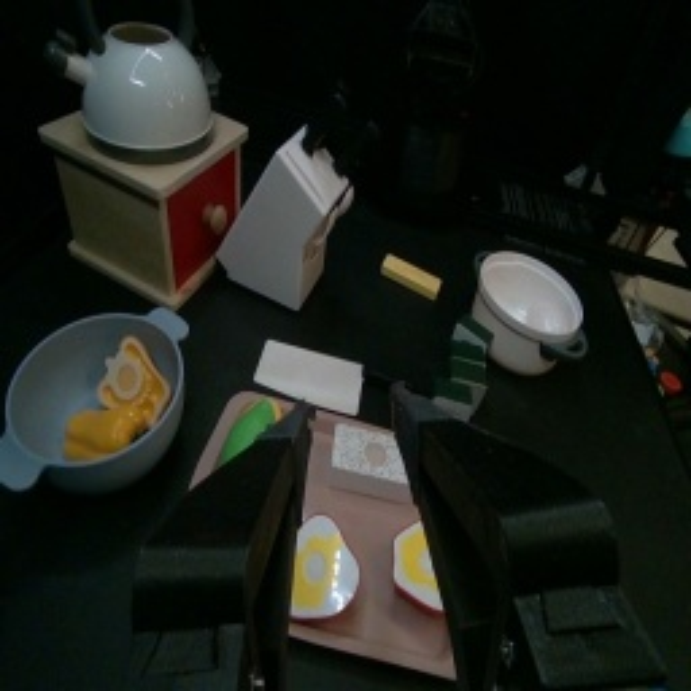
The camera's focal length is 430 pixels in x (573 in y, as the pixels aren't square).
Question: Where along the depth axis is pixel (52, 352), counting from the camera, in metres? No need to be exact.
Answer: Around 0.37 metres

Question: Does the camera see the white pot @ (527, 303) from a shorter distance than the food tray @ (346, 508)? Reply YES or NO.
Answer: NO

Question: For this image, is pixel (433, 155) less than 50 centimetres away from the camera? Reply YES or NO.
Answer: NO

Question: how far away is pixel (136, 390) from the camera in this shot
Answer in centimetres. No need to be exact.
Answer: Around 37 centimetres

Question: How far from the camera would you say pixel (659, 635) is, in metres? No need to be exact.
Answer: Around 0.35 metres

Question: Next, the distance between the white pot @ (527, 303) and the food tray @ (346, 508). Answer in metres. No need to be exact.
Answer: Around 0.31 metres

